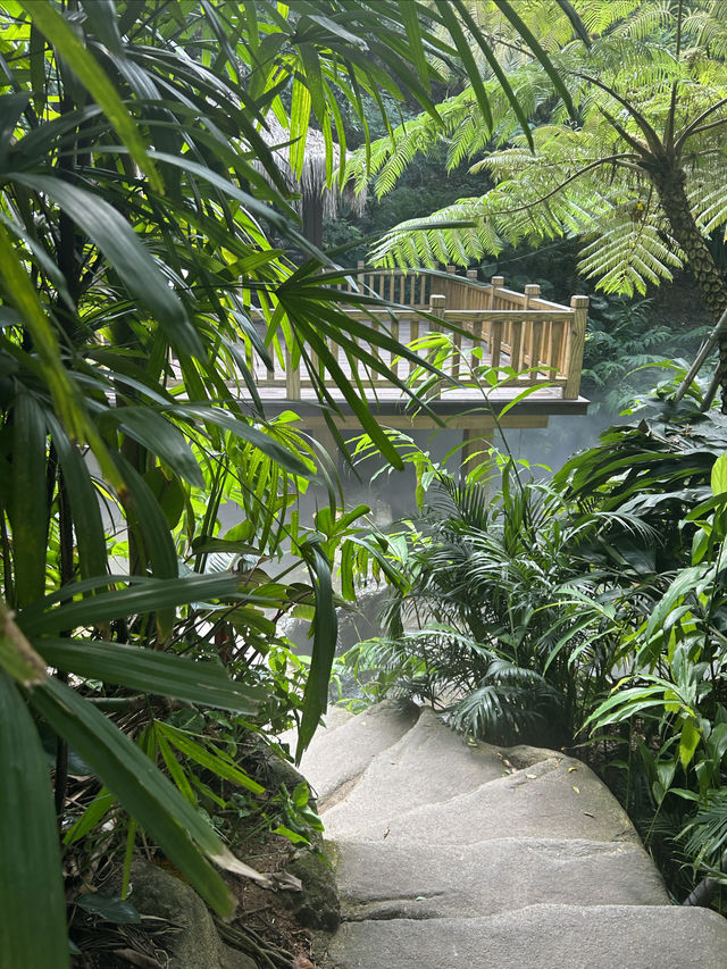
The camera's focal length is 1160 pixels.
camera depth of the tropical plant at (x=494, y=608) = 498.8cm
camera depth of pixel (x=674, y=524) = 466.8cm
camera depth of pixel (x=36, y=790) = 178.3cm
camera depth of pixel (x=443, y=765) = 449.4cm
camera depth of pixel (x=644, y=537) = 457.1cm
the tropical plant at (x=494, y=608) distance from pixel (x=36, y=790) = 337.9cm
